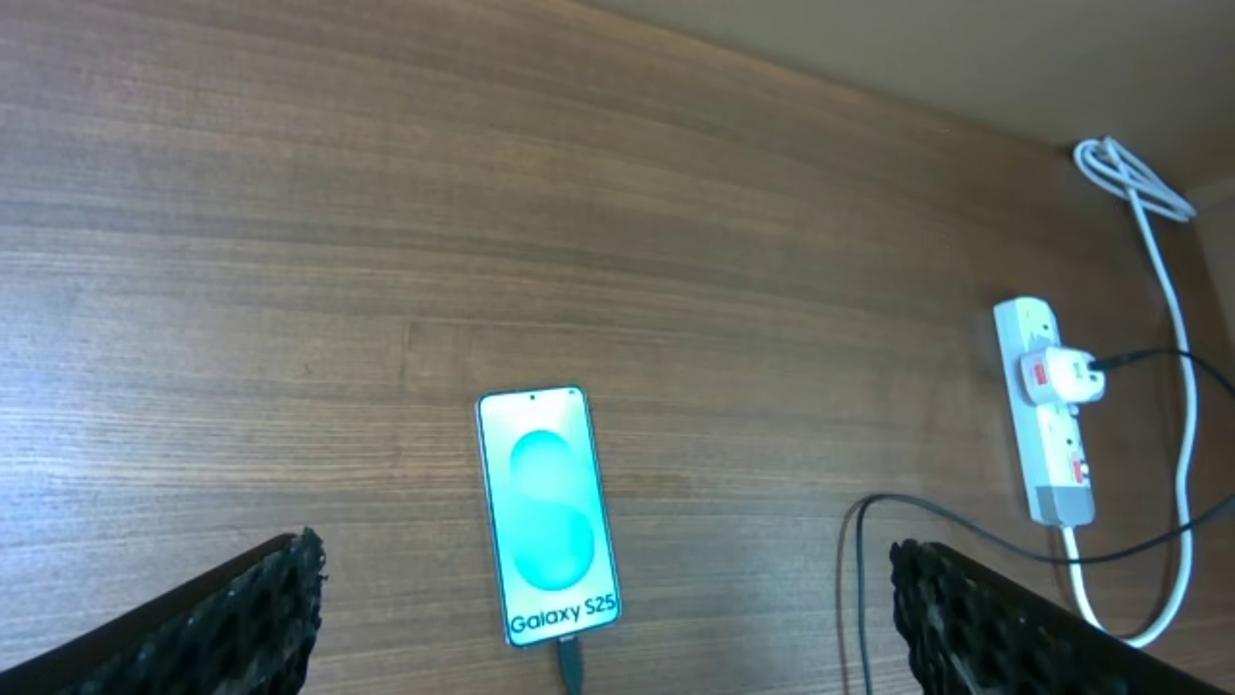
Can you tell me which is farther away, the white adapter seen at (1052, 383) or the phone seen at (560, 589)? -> white adapter
